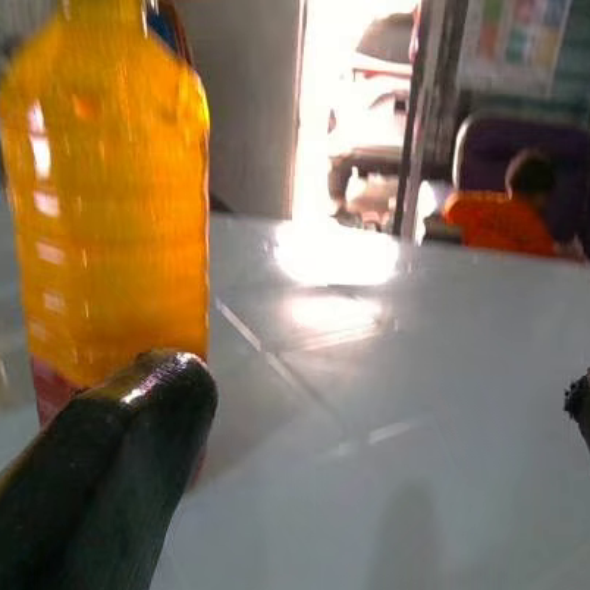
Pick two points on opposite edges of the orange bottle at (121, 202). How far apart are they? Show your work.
True size ≈ 6.2 cm
Edge pixels: (13, 215), (205, 193)
Size in pixels = sqrt((205 - 13)^2 + (215 - 193)^2) = 193 px
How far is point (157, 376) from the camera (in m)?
0.084
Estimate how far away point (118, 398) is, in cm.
7.3
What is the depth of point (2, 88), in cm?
18.0
